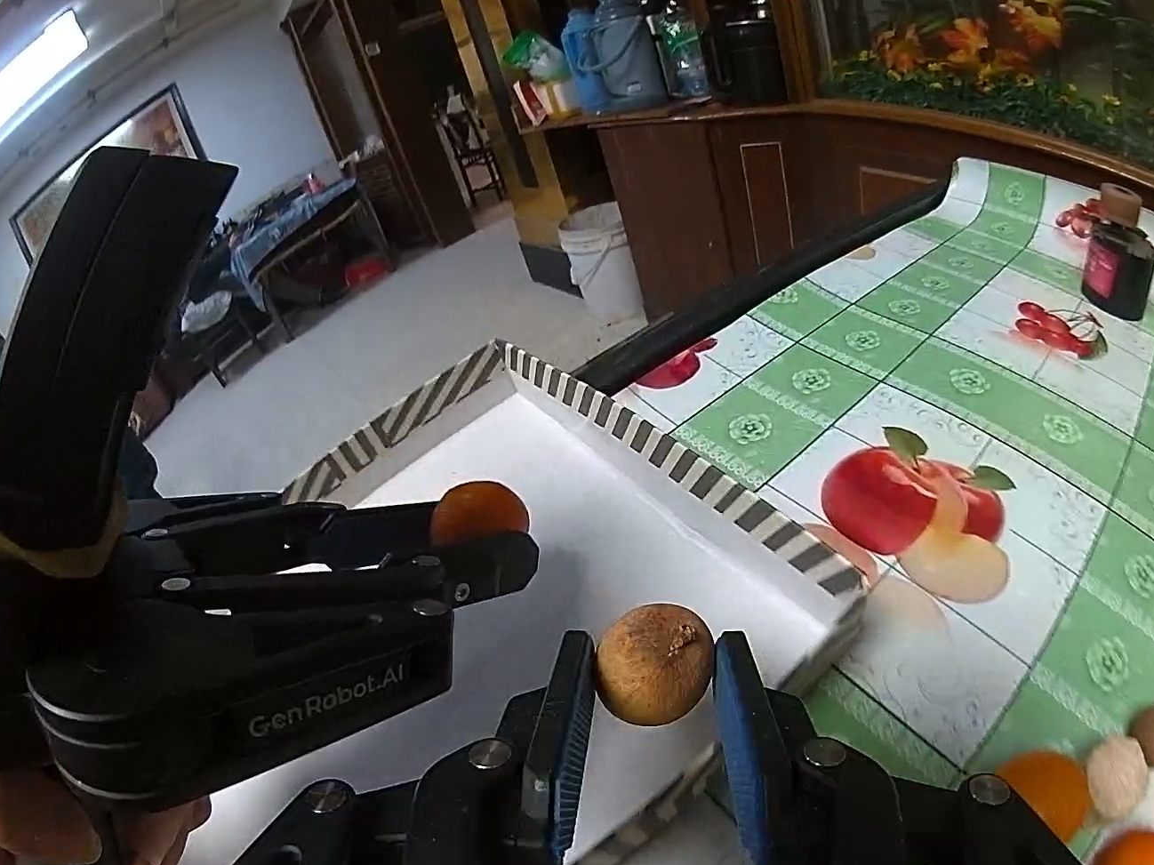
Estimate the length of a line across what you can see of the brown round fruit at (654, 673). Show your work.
Actual size ≈ 2.7 cm
Opposite edges: (654, 604), (654, 725)
Apparent size = 725 - 604 = 121 px
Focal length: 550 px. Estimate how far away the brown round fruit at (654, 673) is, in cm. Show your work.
Distance = focal length · actual size / apparent size = 550 · 2.7 / 121 = 12.3 cm
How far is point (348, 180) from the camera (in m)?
2.840
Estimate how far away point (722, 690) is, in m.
0.104
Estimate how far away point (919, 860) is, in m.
0.061
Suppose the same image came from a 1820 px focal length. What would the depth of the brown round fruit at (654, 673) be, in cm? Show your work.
Distance = focal length · actual size / apparent size = 1820 · 2.7 / 121 = 40.6 cm
